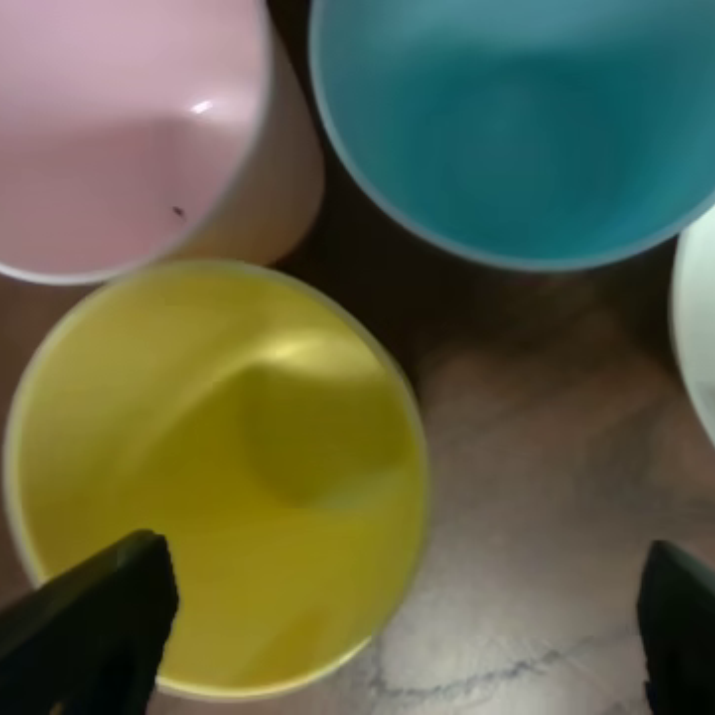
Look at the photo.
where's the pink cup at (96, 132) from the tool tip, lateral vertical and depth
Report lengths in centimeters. 8 centimeters to the left, 5 centimeters up and 11 centimeters forward, gripper frame.
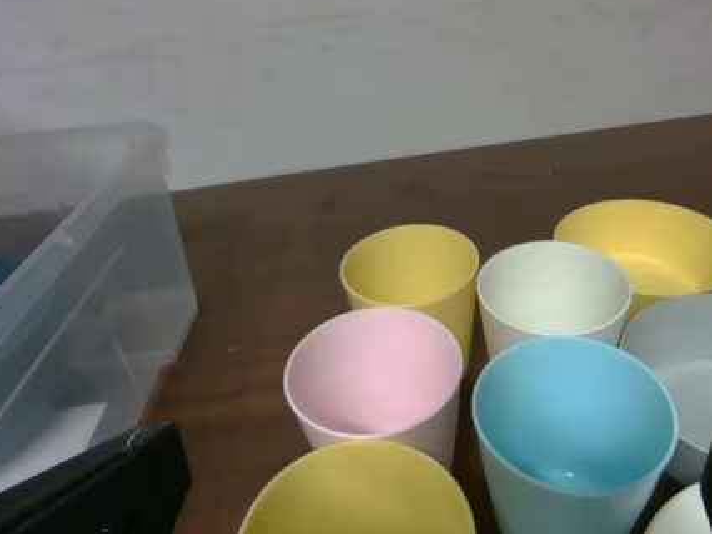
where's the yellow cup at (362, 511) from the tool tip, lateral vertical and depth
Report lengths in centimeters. 3 centimeters to the left, 10 centimeters down and 8 centimeters forward, gripper frame.
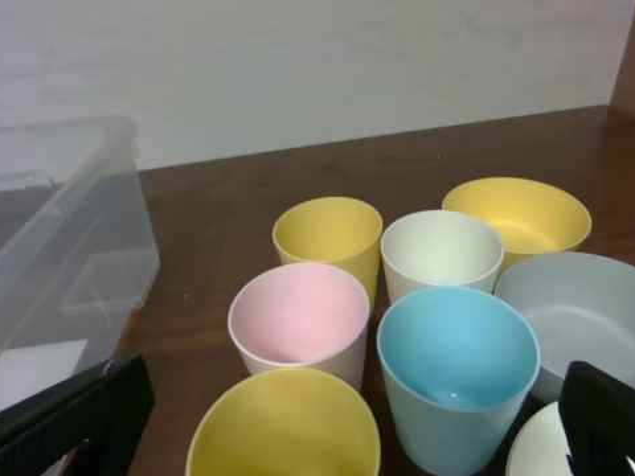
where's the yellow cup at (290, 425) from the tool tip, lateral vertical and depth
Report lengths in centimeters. 3 centimeters to the left, 10 centimeters down and 8 centimeters forward, gripper frame.
